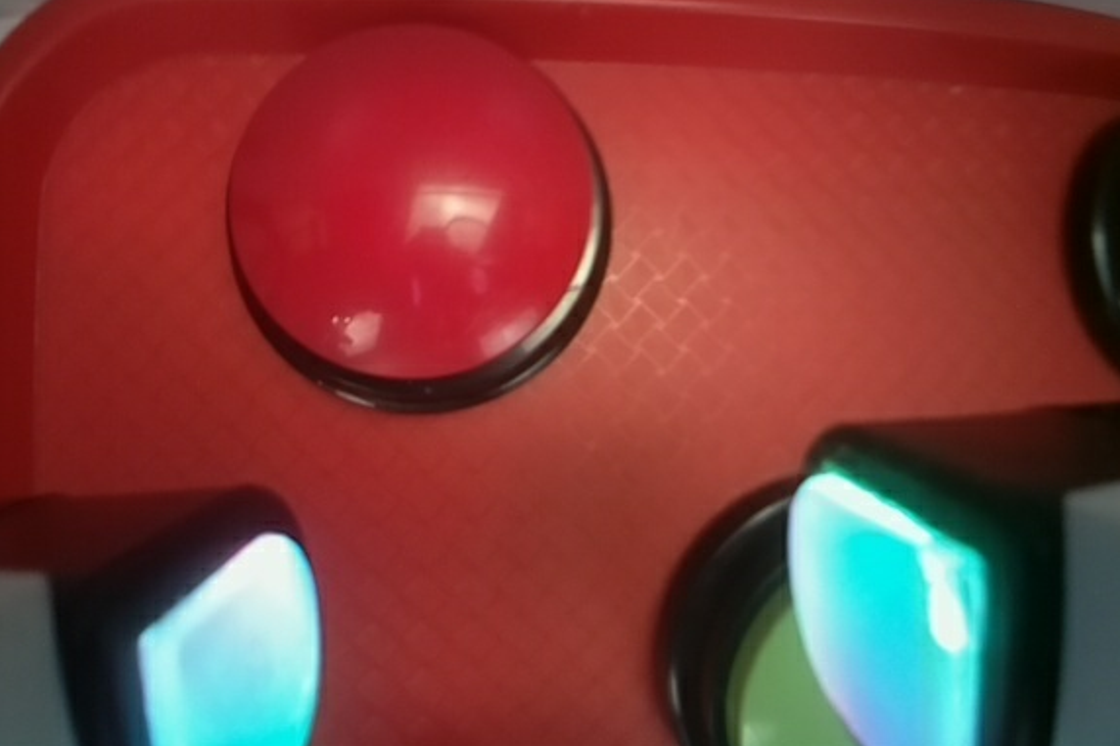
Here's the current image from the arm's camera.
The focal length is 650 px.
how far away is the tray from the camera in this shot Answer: 17.0 cm
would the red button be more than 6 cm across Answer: yes
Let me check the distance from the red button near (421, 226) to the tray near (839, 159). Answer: 11.4 cm
